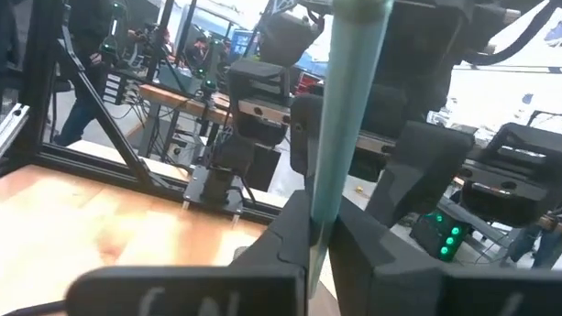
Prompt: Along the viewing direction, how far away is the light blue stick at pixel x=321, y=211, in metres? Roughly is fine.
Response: 0.08 metres

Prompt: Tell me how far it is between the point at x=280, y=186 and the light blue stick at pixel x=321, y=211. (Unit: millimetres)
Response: 3186 millimetres

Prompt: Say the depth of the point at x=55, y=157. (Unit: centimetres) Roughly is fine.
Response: 57 centimetres

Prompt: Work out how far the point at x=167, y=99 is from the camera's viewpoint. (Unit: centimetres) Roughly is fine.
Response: 170 centimetres

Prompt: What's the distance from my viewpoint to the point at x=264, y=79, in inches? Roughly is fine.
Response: 7 inches

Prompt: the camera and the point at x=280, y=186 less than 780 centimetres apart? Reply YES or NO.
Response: YES

